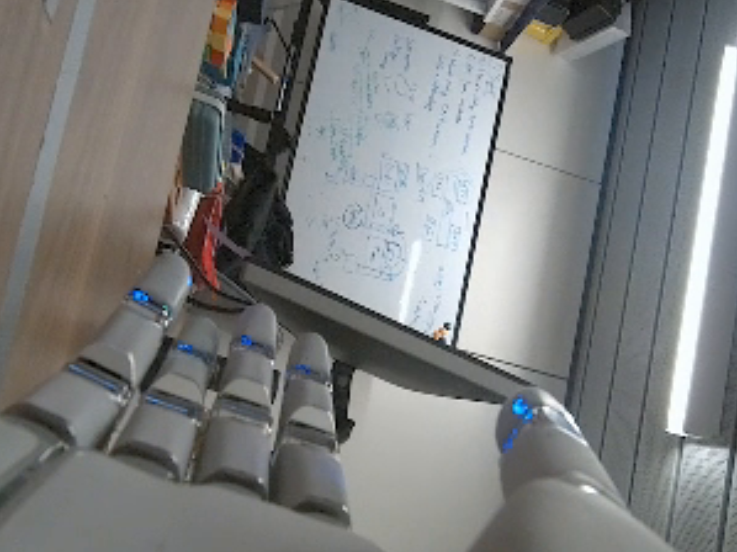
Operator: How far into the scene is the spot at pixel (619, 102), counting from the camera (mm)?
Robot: roughly 2710 millimeters
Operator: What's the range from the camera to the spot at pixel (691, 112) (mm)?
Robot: roughly 2222 millimeters
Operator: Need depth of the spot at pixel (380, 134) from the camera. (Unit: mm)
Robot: roughly 2186 millimeters
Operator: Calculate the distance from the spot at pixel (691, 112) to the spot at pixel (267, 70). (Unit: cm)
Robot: roughly 159.7 centimeters
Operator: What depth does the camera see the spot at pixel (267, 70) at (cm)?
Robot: roughly 210.8 centimeters
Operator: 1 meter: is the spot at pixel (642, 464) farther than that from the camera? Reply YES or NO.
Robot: YES
